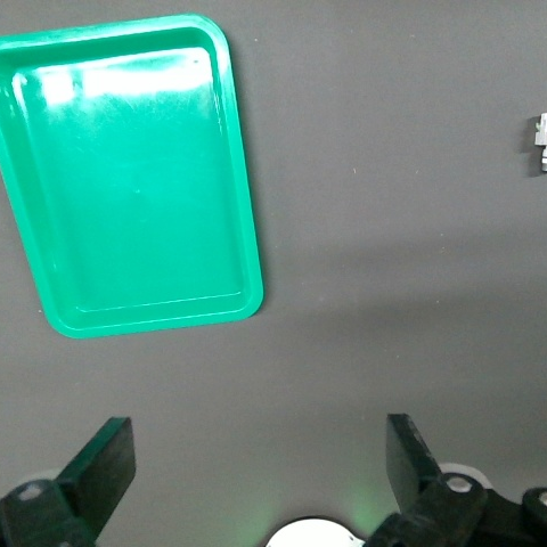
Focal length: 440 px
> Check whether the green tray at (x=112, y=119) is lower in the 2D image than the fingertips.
No.
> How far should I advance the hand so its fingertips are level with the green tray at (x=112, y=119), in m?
0.340 m or so.
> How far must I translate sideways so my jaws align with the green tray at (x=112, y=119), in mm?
Something like 186 mm left.
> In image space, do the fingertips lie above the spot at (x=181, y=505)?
Yes.
